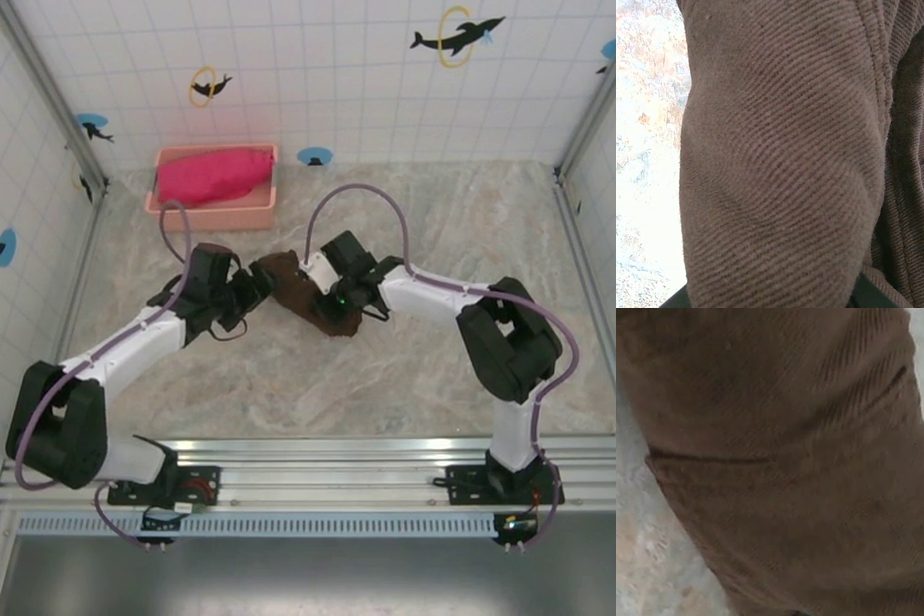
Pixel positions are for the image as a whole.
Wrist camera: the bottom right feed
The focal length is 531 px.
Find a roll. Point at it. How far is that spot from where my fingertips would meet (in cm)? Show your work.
Where the fingertips would meet: at (721, 596), depth ≈ 9.6 cm
Roll: at (782, 396), depth ≈ 13.1 cm
Forward = object depth − fingertip depth = 13.1 − 9.6 = 3.5 cm
Right of the fingertips ≈ 1.6 cm
Down from the fingertips ≈ -3.7 cm
Total distance = √(forward² + right² + down²) = √(3.5² + 1.6² + (-3.7)²) = 5.3 cm
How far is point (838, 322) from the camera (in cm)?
13.0
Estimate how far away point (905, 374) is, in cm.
14.3
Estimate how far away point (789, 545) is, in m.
0.152
